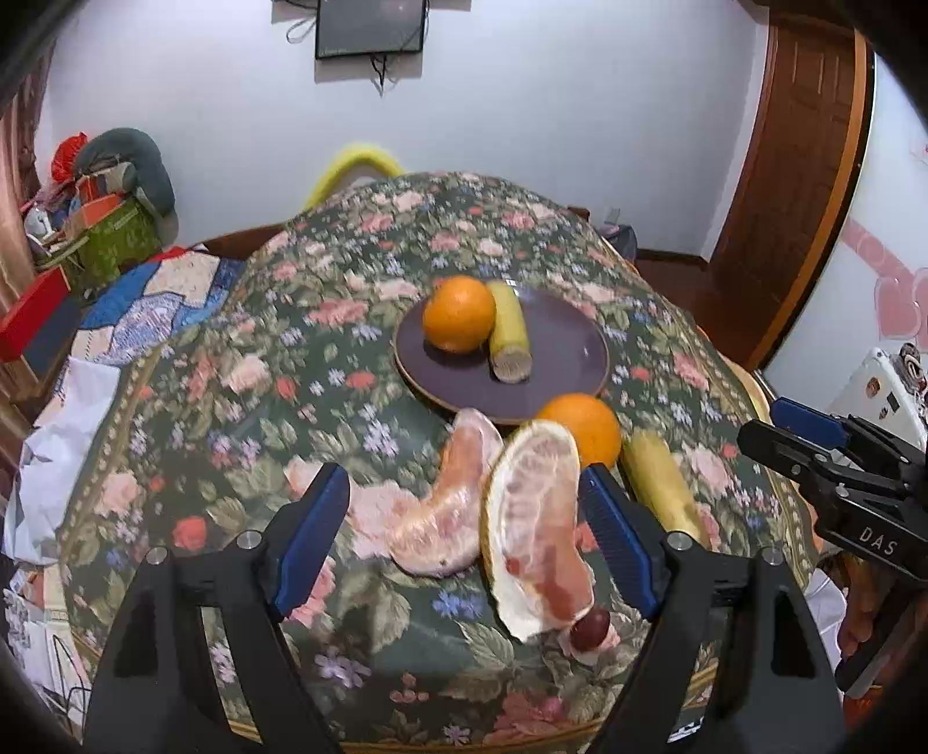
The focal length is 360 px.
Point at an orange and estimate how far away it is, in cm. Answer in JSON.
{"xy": [459, 315], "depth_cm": 28.3}
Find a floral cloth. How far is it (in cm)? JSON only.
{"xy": [220, 425], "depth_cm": 22.9}
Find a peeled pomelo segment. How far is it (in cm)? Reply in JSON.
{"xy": [536, 569], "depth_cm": 15.4}
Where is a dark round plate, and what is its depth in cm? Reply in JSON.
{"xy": [568, 344], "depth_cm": 33.6}
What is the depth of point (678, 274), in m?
1.887
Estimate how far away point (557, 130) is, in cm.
128.6
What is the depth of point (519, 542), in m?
0.157
